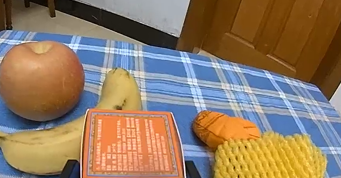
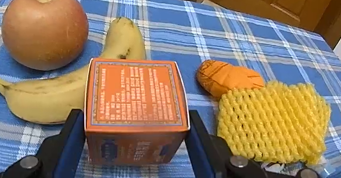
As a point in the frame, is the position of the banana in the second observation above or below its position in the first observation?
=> Above.
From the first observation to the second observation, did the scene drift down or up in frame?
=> Up.
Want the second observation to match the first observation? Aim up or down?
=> Up.
